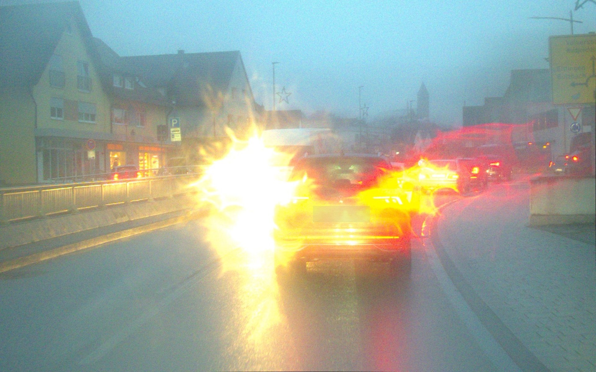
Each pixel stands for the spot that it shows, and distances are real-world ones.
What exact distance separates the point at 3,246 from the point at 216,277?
5.19 meters

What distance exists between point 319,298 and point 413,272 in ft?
4.13

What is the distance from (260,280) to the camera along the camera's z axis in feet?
44.1

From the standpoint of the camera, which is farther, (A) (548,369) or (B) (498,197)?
(B) (498,197)

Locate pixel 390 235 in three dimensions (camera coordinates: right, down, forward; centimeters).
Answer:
(116, 65, 1303)

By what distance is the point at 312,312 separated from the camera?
42.8ft

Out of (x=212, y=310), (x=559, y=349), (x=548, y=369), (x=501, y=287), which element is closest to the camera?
(x=548, y=369)

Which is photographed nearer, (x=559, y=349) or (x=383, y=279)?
(x=559, y=349)

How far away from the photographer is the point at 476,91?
23.0 metres

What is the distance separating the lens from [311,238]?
1305cm

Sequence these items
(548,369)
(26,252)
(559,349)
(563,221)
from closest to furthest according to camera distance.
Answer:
(548,369), (559,349), (26,252), (563,221)

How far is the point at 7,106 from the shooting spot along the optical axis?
67252mm

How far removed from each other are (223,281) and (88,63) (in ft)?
201

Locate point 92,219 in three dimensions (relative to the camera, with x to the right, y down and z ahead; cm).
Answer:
(-434, 80, 2262)

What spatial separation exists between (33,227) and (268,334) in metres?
10.7

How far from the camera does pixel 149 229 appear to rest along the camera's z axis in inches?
958

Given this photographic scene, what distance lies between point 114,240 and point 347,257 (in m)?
9.29

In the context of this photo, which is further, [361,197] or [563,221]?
[563,221]

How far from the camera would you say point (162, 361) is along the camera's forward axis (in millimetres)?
8584

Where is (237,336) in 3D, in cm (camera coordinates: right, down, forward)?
(-52, 136, 941)

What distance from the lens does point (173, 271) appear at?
1552 centimetres

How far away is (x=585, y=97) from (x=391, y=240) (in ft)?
35.7

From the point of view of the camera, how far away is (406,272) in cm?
1306
